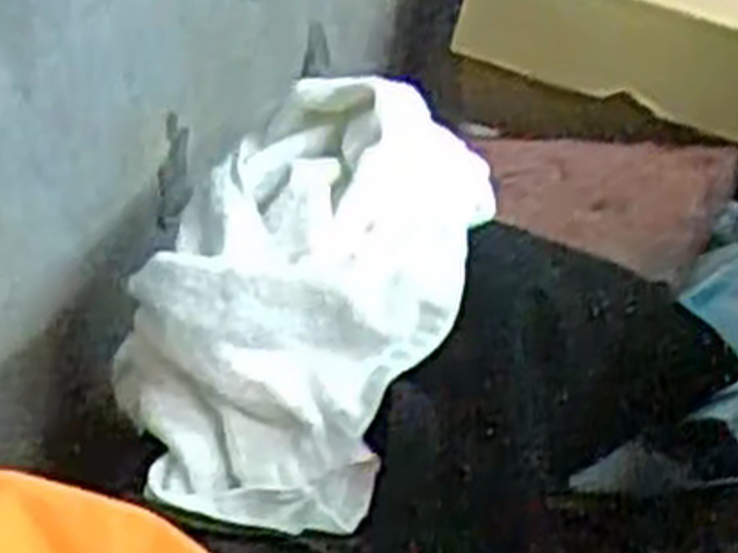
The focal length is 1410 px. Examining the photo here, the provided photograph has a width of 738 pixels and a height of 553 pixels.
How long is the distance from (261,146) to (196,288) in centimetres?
9.9

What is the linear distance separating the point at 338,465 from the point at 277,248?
107 millimetres

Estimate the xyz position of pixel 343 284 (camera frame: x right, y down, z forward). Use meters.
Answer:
(-0.011, 0.004, 0.655)

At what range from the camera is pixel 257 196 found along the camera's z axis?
2.272ft

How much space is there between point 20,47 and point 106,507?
0.26 meters

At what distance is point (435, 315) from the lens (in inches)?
25.74

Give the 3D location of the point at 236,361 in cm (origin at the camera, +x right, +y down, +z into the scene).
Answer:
(-6.0, 3.9, 64.6)

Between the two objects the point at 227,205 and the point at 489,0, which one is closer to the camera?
the point at 227,205

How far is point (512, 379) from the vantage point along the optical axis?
2.199ft

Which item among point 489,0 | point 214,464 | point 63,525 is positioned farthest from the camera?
point 489,0

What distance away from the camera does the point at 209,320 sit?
651mm

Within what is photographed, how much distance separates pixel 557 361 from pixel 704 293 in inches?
6.14

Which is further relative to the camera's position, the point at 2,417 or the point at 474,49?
the point at 474,49

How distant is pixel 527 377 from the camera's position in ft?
2.22

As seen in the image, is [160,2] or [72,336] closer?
[72,336]

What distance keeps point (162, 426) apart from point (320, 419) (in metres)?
0.07

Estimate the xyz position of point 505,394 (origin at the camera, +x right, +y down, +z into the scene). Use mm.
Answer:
(65, 56, 665)

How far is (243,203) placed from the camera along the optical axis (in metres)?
0.69

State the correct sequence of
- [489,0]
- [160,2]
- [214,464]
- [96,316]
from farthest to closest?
[489,0], [160,2], [96,316], [214,464]

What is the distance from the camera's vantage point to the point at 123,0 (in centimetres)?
79.7

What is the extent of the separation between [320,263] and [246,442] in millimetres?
90

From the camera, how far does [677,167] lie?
91.7cm

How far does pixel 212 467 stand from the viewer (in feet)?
2.15
